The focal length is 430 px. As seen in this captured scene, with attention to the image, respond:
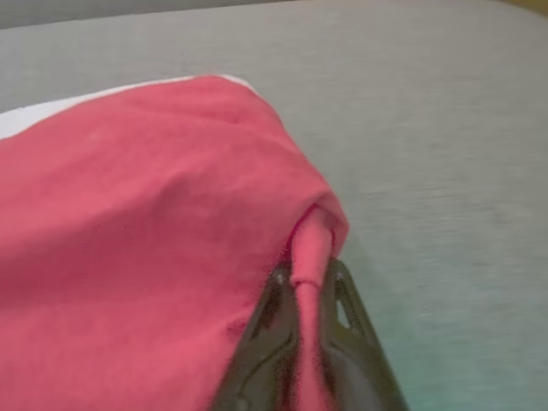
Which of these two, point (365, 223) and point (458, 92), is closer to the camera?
point (365, 223)

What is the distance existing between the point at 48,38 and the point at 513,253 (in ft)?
0.906

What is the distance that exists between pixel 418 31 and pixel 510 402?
22.4cm

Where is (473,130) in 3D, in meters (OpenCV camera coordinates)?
(0.099, -0.038, 0.213)

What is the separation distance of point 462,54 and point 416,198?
126mm

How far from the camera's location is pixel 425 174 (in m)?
0.193

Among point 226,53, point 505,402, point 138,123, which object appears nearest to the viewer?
point 505,402

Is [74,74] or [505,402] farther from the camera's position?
[74,74]

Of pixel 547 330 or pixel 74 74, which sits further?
pixel 74 74

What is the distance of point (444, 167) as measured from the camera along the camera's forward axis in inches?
7.71

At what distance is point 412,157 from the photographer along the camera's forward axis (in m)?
0.199

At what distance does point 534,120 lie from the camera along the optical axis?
0.724 ft

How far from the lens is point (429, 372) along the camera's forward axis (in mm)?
137

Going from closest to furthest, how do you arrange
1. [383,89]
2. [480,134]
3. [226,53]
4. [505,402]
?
[505,402]
[480,134]
[383,89]
[226,53]

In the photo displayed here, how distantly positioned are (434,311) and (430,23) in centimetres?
20.7

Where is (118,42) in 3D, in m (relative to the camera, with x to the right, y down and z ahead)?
(-0.089, -0.094, 0.264)

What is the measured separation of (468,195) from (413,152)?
0.033 meters

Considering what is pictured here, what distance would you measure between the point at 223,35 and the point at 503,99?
6.46 inches

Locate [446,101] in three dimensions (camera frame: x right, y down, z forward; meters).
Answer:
(0.091, -0.055, 0.227)

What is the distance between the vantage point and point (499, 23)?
0.933 ft

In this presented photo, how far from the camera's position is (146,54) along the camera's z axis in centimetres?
25.5

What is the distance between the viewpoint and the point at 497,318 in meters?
0.149

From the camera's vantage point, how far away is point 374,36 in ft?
0.877
